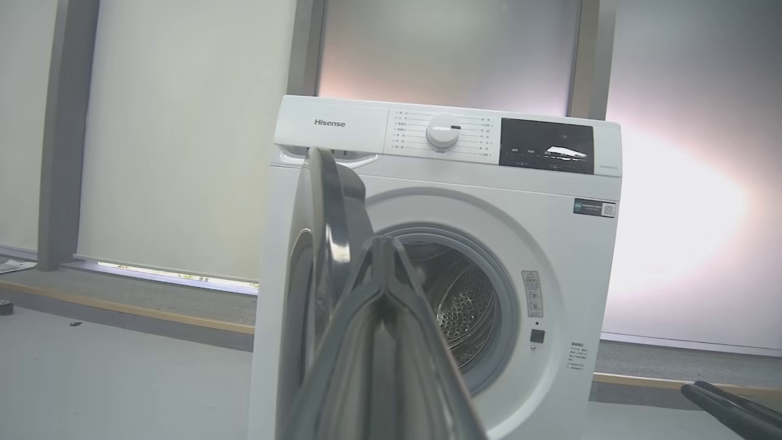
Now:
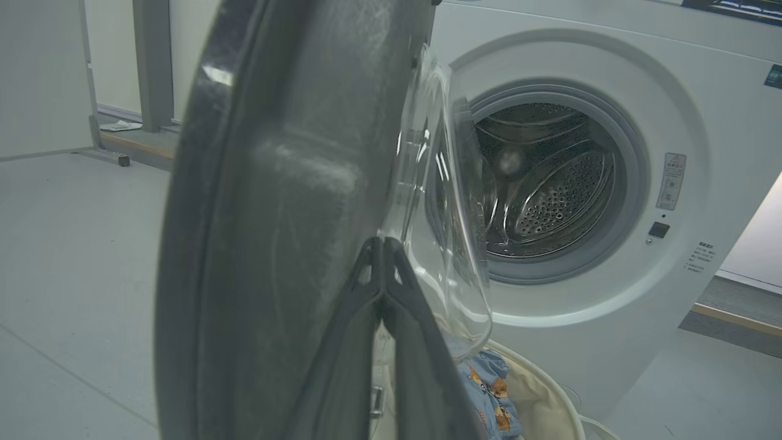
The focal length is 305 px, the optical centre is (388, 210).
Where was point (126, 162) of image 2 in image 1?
[8, 310]
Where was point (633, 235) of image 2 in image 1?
[519, 343]
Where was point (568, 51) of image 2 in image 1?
[428, 201]
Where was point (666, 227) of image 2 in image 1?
[542, 332]
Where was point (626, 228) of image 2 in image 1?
[511, 339]
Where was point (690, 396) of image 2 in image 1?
out of view
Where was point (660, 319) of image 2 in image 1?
[564, 421]
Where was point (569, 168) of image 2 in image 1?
[470, 276]
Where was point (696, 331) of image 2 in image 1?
[627, 406]
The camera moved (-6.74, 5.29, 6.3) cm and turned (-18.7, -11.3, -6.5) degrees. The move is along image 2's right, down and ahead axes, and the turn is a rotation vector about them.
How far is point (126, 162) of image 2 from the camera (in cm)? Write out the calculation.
In image 1: (8, 310)
Lens distortion: too large to triangulate
Depth ≈ 153.3 cm
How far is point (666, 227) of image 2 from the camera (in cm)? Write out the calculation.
In image 1: (542, 332)
Lens distortion: too large to triangulate
Depth ≈ 44.6 cm
